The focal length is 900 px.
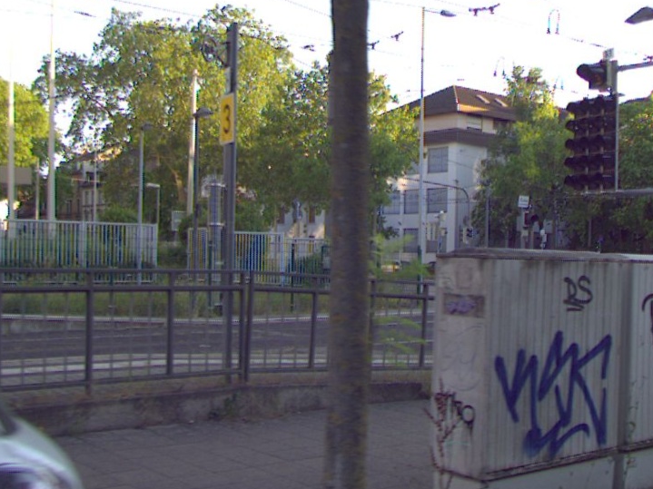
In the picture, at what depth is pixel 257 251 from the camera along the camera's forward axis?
34.7 m

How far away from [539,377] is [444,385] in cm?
50

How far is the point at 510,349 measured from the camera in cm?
448

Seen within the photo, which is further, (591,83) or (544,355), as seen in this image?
(591,83)

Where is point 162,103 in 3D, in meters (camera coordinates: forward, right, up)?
(75.92, -13.73, 11.31)

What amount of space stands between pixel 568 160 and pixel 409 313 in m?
10.9

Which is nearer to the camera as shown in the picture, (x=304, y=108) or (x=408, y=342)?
(x=408, y=342)

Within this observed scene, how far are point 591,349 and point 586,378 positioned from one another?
0.49ft

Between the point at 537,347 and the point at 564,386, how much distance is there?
1.07ft

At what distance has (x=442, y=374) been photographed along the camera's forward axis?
460 centimetres

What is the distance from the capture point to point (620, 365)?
506 centimetres

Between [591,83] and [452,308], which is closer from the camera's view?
[452,308]

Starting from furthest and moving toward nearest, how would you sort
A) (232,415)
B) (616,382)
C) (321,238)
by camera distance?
(321,238)
(232,415)
(616,382)

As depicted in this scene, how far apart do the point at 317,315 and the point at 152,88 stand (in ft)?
209

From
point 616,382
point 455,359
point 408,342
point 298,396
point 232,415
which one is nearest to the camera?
point 408,342

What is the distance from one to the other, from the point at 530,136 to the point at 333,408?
207 ft

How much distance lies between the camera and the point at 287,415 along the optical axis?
24.9ft

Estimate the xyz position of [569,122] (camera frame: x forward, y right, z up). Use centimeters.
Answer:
(1349, 363, 174)

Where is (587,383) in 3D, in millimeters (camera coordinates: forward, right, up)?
(4841, 1406, -723)

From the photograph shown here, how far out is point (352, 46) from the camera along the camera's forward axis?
325 cm

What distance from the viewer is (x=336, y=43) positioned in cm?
326

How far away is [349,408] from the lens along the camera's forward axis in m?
7.98

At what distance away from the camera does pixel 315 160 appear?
25.4m
